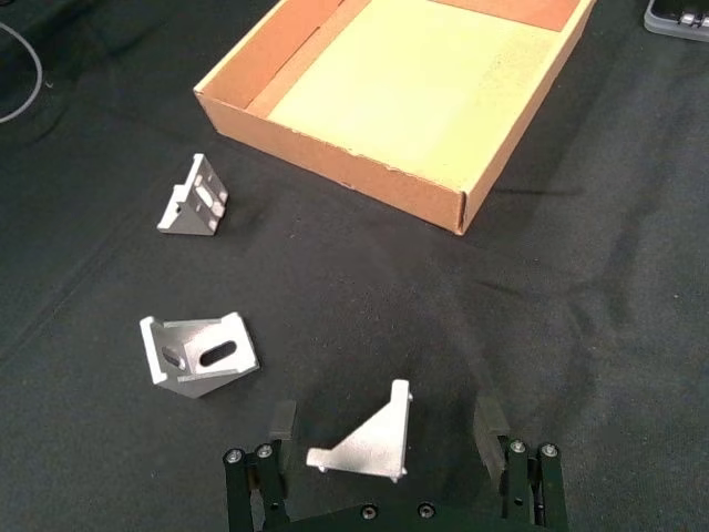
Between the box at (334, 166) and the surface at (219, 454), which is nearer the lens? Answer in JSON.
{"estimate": "surface at (219, 454)"}
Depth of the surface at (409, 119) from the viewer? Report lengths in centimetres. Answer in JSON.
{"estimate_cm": 30.5}
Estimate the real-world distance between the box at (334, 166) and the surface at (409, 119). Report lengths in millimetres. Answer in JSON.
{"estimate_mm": 72}
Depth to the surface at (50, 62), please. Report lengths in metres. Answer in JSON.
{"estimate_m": 0.395}
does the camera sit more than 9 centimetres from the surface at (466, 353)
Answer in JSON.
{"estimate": true}
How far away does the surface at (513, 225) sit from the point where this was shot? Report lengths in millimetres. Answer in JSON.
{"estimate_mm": 259}
